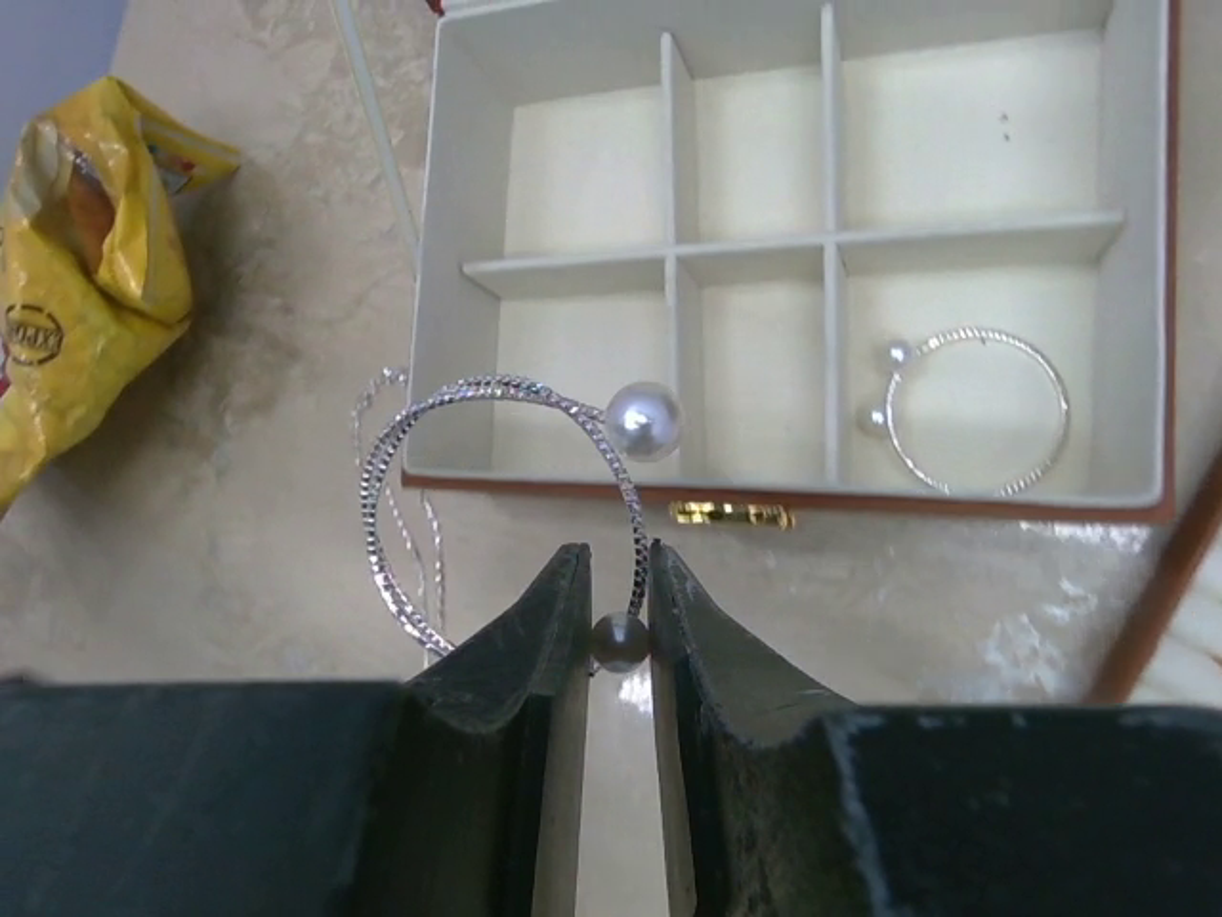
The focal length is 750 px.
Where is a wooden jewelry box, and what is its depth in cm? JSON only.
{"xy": [715, 199], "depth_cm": 28.9}
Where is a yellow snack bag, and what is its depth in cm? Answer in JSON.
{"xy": [96, 285], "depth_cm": 31.0}
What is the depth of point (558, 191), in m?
0.309
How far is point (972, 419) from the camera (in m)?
0.254
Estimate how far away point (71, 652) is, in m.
0.388
